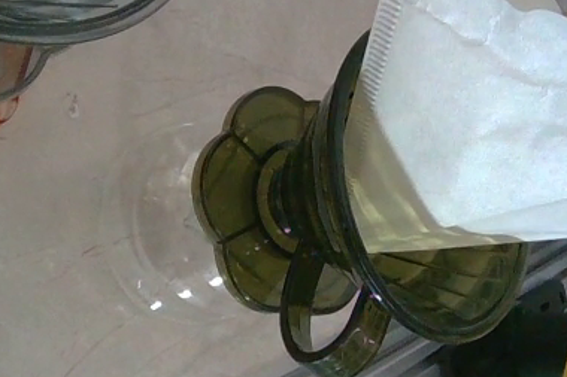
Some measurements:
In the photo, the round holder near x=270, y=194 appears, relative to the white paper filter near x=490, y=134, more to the left.
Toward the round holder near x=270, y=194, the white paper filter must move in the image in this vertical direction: down.
